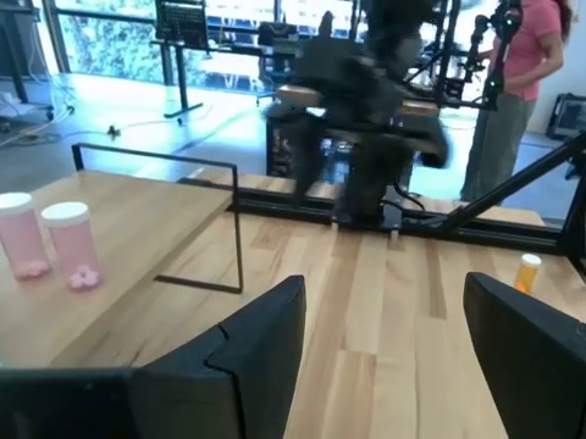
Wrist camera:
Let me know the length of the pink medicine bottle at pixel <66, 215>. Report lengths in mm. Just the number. 66
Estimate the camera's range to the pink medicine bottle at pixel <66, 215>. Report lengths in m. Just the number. 0.263
